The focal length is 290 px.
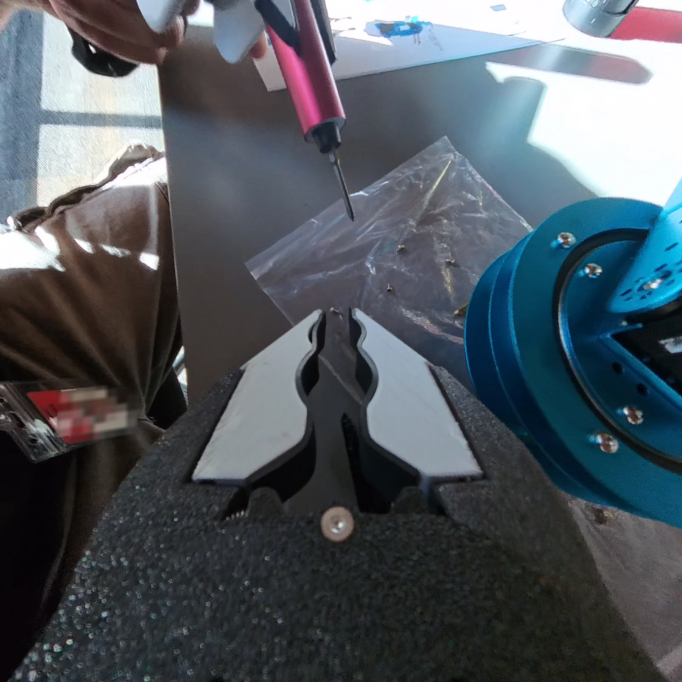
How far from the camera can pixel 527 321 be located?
0.094 metres

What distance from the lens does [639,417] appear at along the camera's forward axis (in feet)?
0.286

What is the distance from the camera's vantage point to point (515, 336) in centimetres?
9.2

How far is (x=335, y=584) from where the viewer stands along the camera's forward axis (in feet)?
0.145

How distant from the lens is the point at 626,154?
23.5cm

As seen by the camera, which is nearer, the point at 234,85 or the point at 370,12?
the point at 234,85

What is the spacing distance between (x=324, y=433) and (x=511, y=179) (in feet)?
0.740

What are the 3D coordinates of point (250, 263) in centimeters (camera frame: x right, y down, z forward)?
(-5.4, -4.6, 17.0)

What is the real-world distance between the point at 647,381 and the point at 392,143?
0.205m

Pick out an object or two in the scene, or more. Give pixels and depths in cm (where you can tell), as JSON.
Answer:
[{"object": "black-and-red cylinder", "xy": [597, 15], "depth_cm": 26.1}, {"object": "brown shirt", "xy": [92, 276], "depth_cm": 30.1}, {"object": "screwdriver", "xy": [313, 85], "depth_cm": 11.6}, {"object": "white paper sheet", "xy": [443, 44], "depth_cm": 24.2}, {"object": "clear plastic bag", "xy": [406, 228]}]

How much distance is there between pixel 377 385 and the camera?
0.088 m

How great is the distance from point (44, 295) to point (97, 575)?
13.96 inches

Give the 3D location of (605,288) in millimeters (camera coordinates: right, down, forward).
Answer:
(92, -18, 99)

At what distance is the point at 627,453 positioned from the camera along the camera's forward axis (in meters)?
0.084

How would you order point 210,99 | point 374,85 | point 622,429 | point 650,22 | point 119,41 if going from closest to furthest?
point 622,429, point 119,41, point 210,99, point 374,85, point 650,22

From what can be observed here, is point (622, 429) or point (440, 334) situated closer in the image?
point (622, 429)

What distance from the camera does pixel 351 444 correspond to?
5.92 inches

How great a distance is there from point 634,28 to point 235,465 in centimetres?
51.1
